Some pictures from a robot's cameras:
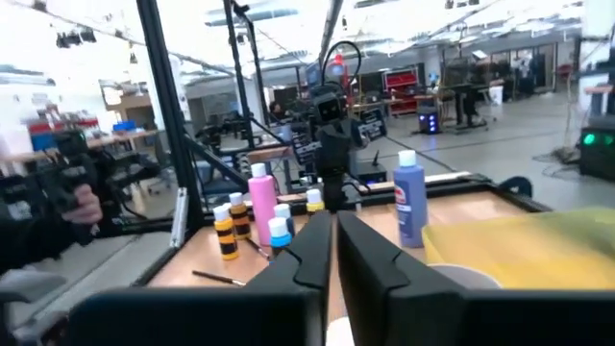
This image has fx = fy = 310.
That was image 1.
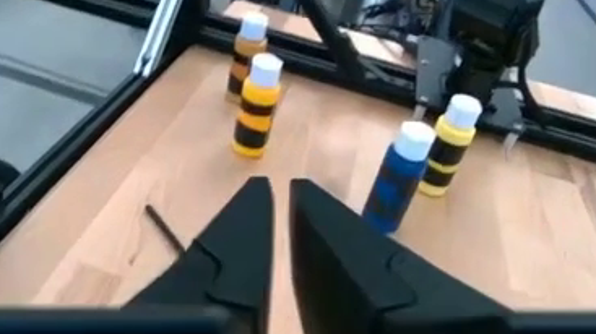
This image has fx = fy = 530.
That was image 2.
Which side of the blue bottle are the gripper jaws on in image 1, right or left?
Left.
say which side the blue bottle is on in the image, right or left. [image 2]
Right.
